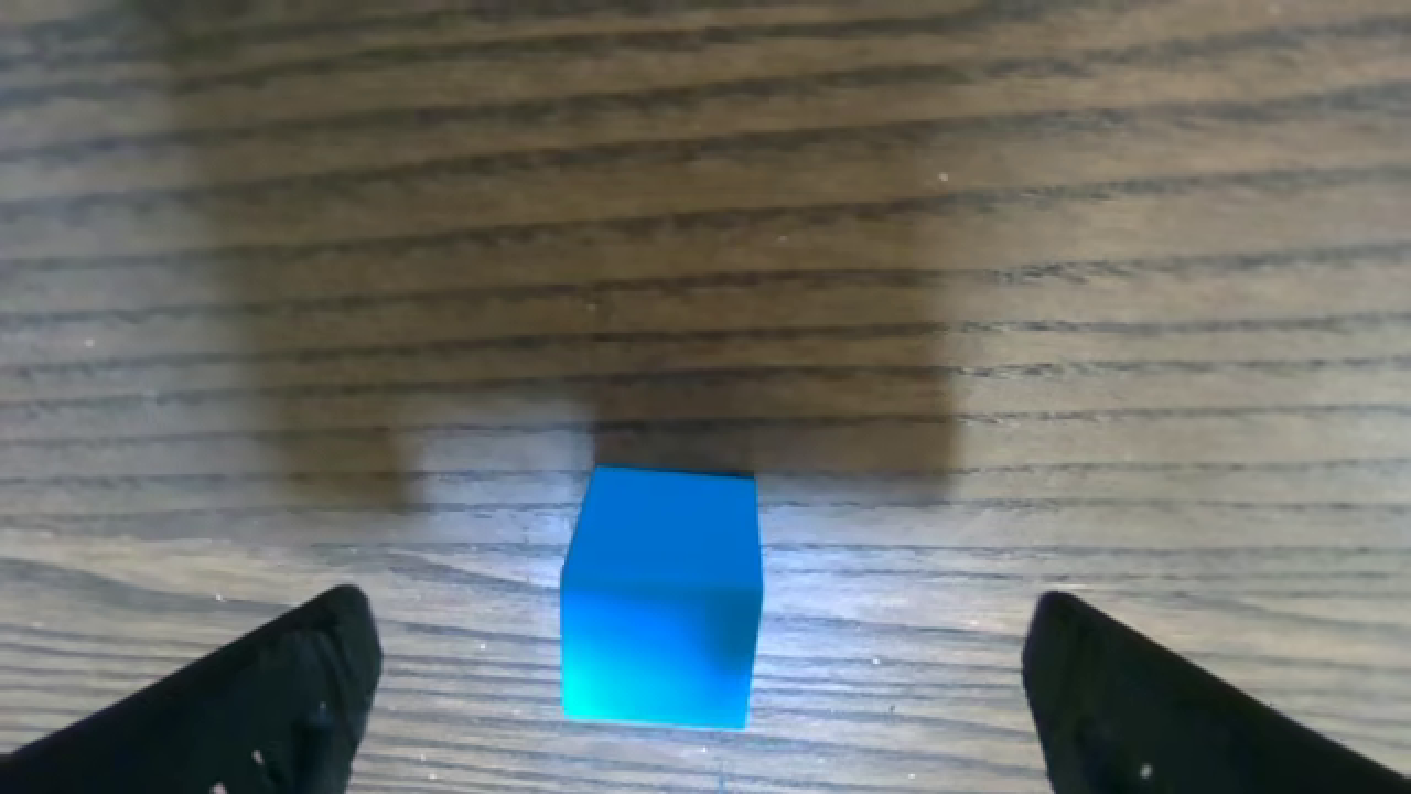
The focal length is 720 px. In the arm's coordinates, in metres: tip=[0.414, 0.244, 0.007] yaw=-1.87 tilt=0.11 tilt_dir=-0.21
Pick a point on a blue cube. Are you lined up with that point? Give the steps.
Blue cube: pixel (660, 596)
Where the gripper would land: (704, 626)
Error right in the image ≈ -0.006 m
Error up in the image ≈ 0.008 m
Image right, in the arm's axes = (cos(yaw), sin(yaw)) = (cos(-1.87), sin(-1.87)) = (-0.295, -0.956)
Image up, in the arm's axes = (-sin(yaw), cos(yaw)) = (0.956, -0.295)
Move = error right × image right + error up × image up = -0.006 × (-0.295, -0.956) + 0.008 × (0.956, -0.295) = (0.009, 0.003) m
New position = tip + move = (0.414, 0.244) + (0.009, 0.003) = (0.423, 0.247) m
Length of the move = √(0.009² + 0.003²) = 0.009 m
Lined up (within 0.02 m)? 0.009 < 0.02, so yes
